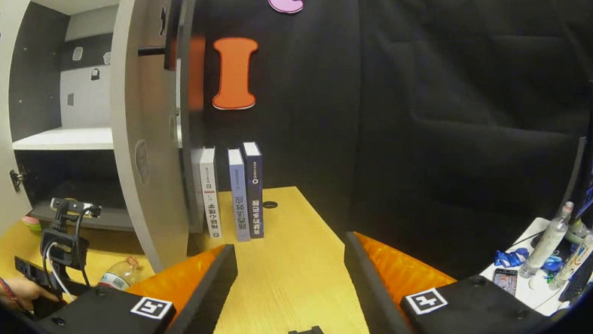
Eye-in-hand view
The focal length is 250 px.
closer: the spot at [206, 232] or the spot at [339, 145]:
spot at [206, 232]
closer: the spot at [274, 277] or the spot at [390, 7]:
spot at [274, 277]
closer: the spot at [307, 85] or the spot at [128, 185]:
spot at [128, 185]
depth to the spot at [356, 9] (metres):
0.856
